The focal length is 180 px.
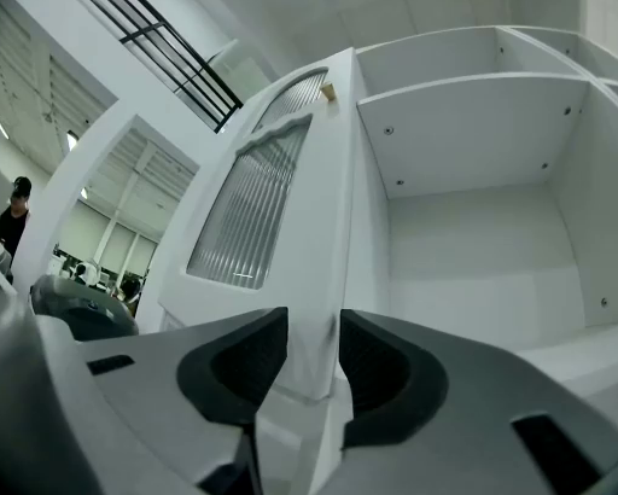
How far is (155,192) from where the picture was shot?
249.0 centimetres

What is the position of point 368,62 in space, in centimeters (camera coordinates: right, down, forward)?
(15.4, -47.8, 31.9)

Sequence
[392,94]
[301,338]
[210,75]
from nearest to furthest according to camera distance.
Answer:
1. [301,338]
2. [392,94]
3. [210,75]

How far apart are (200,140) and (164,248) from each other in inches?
43.91

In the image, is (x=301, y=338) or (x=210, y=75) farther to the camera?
(x=210, y=75)

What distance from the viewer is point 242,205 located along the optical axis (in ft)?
0.759

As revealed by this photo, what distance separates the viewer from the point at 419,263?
0.312 meters

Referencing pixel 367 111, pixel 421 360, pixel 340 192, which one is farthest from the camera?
pixel 367 111

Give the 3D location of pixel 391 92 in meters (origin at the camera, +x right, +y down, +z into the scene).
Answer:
(0.113, -0.209, 0.182)

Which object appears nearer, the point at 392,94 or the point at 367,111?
the point at 392,94

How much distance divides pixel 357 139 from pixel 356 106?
0.074 m

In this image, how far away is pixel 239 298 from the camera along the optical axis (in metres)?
0.148

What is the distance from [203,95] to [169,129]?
0.859 m

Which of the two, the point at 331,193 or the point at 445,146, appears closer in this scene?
the point at 331,193

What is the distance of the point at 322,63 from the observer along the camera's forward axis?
0.322 meters

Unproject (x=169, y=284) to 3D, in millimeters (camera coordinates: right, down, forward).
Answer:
(-209, 60, 240)

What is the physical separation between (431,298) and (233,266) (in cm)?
31.5

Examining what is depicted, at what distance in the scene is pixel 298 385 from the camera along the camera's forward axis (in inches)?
4.27

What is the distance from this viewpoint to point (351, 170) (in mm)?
154

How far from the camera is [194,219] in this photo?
0.286m

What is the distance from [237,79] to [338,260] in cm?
464.8

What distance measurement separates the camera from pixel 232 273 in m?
0.191

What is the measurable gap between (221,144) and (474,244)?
6.249 ft
